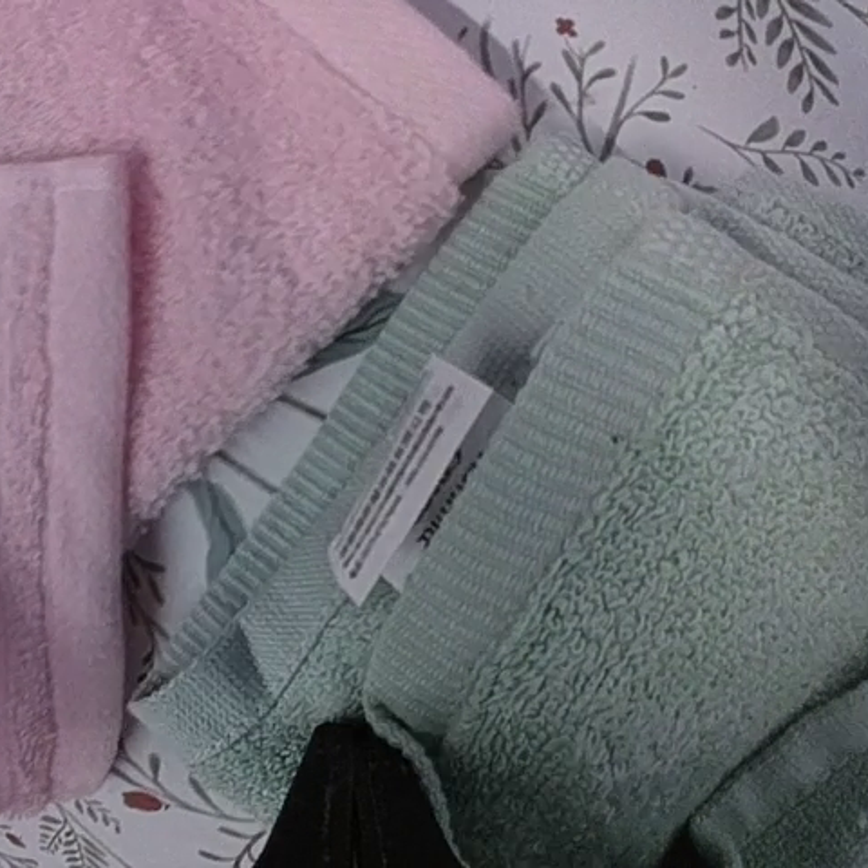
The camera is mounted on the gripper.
Q1. Which half of the photo could you skip when looking for the part of the green towel near (669, 561), left or right?
A1. Left

Q2. Pulling the green towel near (669, 561) to centre it in the picture: is the leading edge its left or right side?
A2. Left

